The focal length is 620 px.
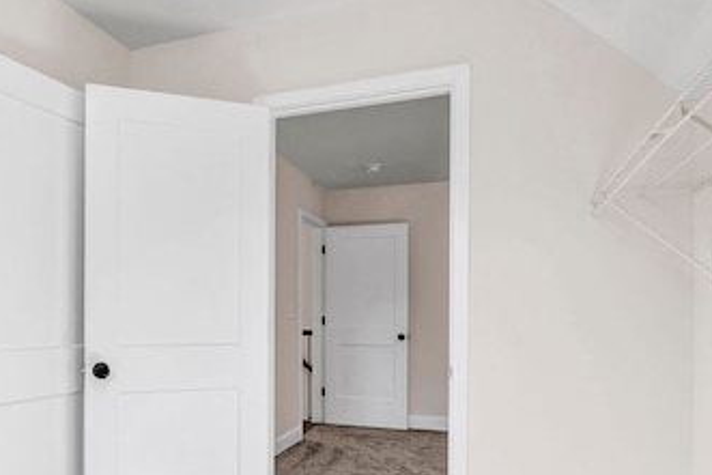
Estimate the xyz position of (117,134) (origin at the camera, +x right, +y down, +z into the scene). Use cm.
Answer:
(-90, -39, 227)

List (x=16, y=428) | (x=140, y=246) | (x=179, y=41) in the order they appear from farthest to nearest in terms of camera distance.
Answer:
(x=179, y=41)
(x=140, y=246)
(x=16, y=428)

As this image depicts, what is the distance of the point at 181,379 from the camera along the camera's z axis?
2296 mm

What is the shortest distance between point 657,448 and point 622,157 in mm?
979

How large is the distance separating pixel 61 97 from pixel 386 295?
426cm

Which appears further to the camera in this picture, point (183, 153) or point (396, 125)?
point (396, 125)

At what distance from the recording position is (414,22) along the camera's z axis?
2.59 metres

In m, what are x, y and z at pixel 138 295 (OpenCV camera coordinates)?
(-0.83, 0.22, 2.23)

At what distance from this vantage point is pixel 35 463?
6.43ft

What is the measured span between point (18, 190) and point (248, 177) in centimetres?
90

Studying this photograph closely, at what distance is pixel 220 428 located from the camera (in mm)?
2369

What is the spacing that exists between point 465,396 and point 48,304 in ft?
5.18

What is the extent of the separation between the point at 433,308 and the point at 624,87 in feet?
12.7

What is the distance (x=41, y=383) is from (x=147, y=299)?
1.63 feet

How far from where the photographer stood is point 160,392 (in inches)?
88.4

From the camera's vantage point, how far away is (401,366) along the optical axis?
5.97m

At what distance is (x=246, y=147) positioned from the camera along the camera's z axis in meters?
2.54

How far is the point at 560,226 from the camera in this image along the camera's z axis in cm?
237

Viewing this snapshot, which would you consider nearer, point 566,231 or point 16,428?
point 16,428

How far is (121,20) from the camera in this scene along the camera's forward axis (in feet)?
8.76

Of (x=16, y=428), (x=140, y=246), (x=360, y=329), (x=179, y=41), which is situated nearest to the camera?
(x=16, y=428)

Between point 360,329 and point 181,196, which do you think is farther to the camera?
point 360,329

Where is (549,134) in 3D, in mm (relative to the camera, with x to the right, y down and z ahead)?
(646, -342, 2417)
